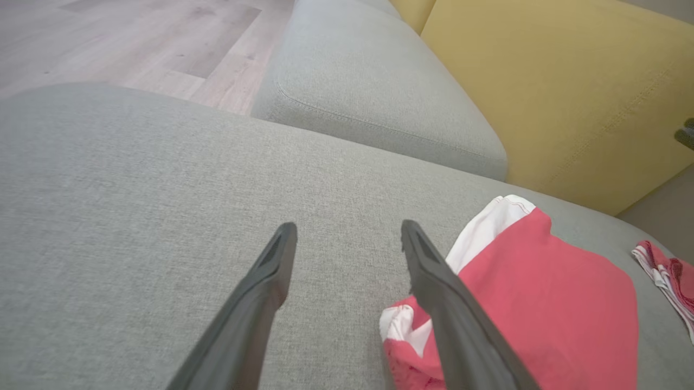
Question: If I drew a straight line from the spot at 254,16 to the spot at 462,77, how long would it be (mm)?
Answer: The segment joining the spot at 254,16 and the spot at 462,77 has a length of 1523mm.

Question: Taking the spot at 635,231 as the closer one, how much farther is the spot at 149,82 (mm)?
Answer: The distance from the camera to the spot at 149,82 exceeds that to the spot at 635,231 by 409mm.

Question: How far from the camera would you say the spot at 536,15 is (mm)?
Answer: The distance between the lens and the spot at 536,15 is 653mm.

Question: I want to know how far the spot at 64,24 is from the camera. I need it in mm.
Answer: The distance between the camera and the spot at 64,24 comes out to 969mm.

Question: What distance separates the spot at 64,24 from the spot at 149,82 (mm)?
Answer: The spot at 149,82 lies at a distance from the spot at 64,24 of about 543mm.

Question: Depth estimate for the spot at 254,16, please. I need it in mm.
Answer: The camera sees the spot at 254,16 at a depth of 1704mm.

